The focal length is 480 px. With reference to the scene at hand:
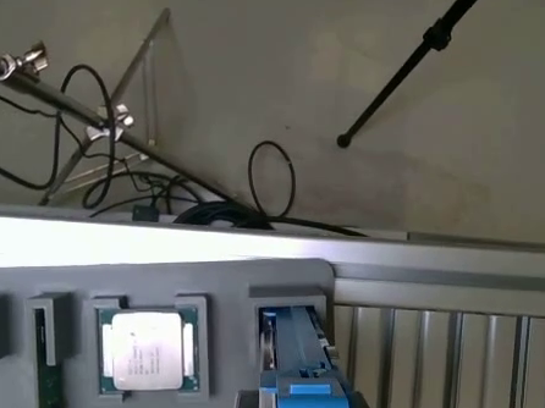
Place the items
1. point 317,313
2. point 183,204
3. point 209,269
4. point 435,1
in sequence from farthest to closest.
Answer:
1. point 435,1
2. point 183,204
3. point 209,269
4. point 317,313

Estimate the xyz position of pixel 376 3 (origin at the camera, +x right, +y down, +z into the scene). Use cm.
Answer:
(23.9, -46.0, 112.3)

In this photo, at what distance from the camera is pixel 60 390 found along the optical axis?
26.3 centimetres

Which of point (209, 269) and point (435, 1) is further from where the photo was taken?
point (435, 1)

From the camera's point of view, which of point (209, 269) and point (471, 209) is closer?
point (209, 269)

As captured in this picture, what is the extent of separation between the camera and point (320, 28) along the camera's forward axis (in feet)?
3.656

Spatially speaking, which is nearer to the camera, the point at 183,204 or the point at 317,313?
the point at 317,313

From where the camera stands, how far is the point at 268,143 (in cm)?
109.4

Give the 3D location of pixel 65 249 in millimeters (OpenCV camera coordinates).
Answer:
(-119, 26, 274)

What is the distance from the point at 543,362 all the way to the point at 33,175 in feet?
3.525

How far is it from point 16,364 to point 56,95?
1.229ft

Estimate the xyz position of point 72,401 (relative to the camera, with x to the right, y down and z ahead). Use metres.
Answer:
(-0.113, 0.112, 0.264)

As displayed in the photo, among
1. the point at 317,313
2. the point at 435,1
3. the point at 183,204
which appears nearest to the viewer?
the point at 317,313

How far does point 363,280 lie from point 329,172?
82.7 cm

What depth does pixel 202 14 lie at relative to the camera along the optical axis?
43.61 inches

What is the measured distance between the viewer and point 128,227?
276 millimetres

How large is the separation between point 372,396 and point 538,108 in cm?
106.5

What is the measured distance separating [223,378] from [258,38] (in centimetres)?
96.6

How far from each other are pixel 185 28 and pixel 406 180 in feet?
1.996

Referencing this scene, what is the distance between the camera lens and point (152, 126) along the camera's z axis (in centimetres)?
108.7

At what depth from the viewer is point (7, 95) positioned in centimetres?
109.0

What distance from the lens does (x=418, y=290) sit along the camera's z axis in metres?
0.279

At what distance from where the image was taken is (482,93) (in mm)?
1118
